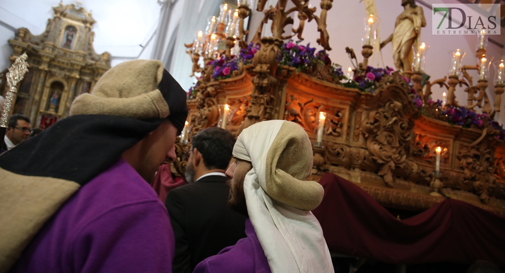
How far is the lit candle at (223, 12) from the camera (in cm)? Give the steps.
Endpoints: (224, 3), (222, 23)
True span ~ 29.8 cm
Span in pixels = sqrt((224 - 222)**2 + (23 - 3)**2) = 20 px
Focal length ~ 340 px
Distance = focal length * true span / span in pixels = 340 * 29.8 / 20 = 506.6 cm
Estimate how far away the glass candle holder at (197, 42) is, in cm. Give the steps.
Endpoints: (198, 30), (197, 53)
True span ~ 37.2 cm
Span in pixels = sqrt((198 - 197)**2 + (53 - 30)**2) = 23 px
Distance = focal length * true span / span in pixels = 340 * 37.2 / 23 = 549.9 cm
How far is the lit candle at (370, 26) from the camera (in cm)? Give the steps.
Endpoints: (371, 15), (370, 44)
True span ~ 37.1 cm
Span in pixels = sqrt((371 - 370)**2 + (44 - 15)**2) = 29 px
Distance = focal length * true span / span in pixels = 340 * 37.1 / 29 = 435.0 cm
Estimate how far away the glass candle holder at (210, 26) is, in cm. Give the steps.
Endpoints: (213, 15), (209, 35)
True span ~ 31.2 cm
Span in pixels = sqrt((213 - 209)**2 + (35 - 15)**2) = 20 px
Distance = focal length * true span / span in pixels = 340 * 31.2 / 20 = 530.4 cm
